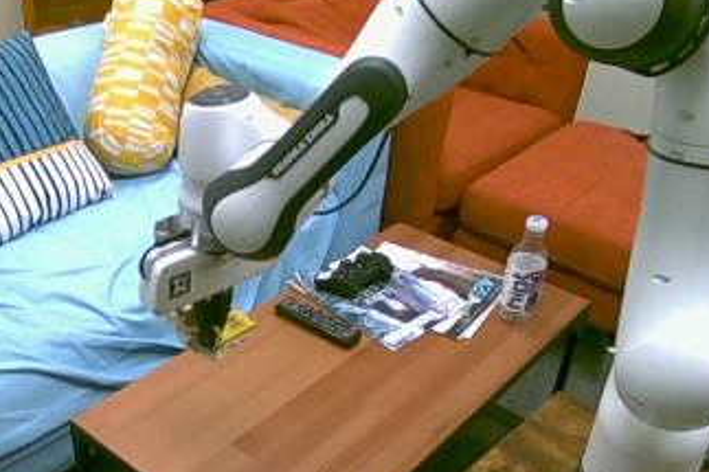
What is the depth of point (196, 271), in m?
1.037
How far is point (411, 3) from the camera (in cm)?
75.5
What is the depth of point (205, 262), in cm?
104.0
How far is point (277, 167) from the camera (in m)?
0.827
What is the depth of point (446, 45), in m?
0.756
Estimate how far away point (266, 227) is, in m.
0.855
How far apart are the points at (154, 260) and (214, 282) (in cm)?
9.4
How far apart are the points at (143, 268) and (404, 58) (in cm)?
38.4
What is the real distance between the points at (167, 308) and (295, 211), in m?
0.251
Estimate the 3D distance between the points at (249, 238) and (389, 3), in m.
0.251
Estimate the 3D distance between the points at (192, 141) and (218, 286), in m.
0.203
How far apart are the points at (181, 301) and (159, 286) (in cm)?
4.7
